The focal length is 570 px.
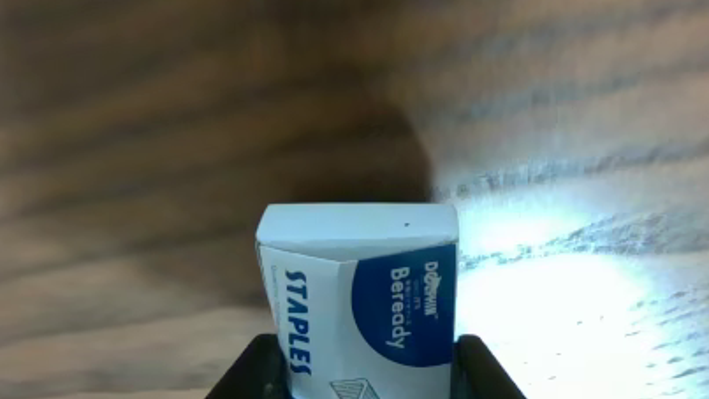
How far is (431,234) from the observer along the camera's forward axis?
0.080 m

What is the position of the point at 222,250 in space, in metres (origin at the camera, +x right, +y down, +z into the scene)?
(-0.024, 0.009, 0.105)

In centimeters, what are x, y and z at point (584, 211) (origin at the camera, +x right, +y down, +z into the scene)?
(4.1, 0.2, 10.1)

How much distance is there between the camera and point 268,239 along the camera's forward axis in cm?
8.1

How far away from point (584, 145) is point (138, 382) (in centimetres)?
9.6

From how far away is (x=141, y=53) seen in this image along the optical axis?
0.300 feet

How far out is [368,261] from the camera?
0.262ft

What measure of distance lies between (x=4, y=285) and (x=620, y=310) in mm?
116

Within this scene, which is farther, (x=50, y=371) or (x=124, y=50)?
(x=50, y=371)

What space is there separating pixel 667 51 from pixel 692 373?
0.215ft

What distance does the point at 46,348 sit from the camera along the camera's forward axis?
0.114 meters

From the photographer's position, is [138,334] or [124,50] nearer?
[124,50]

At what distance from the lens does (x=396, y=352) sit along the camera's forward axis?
8.6 cm

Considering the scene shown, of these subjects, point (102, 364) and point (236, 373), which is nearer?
point (236, 373)

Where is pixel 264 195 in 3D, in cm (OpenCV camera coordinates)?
(-1.6, -0.1, 10.1)

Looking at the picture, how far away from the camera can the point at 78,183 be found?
10.0 centimetres

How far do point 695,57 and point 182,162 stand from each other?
0.087 m

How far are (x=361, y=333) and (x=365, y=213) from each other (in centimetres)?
1.7

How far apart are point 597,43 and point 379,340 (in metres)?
0.058

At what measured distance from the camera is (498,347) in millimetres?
112

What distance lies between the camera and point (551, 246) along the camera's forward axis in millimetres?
104
